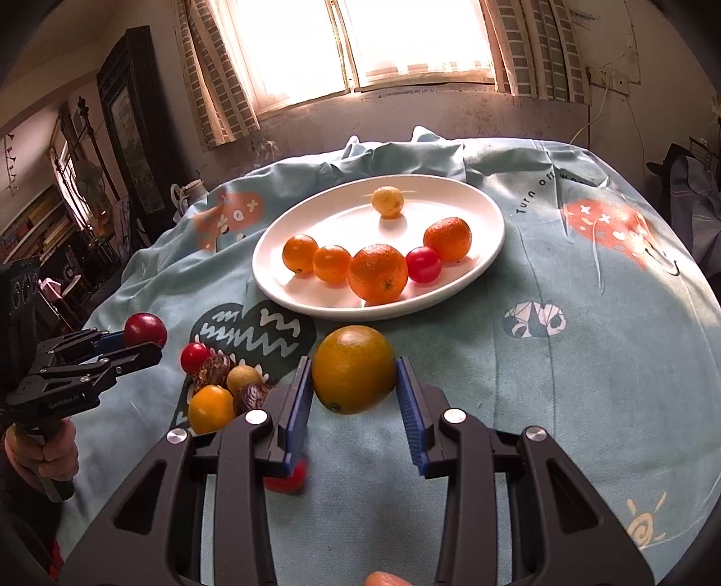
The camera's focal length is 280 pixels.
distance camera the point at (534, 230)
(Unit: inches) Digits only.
9.1
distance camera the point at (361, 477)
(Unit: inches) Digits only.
5.1
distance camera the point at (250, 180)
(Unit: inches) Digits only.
16.1
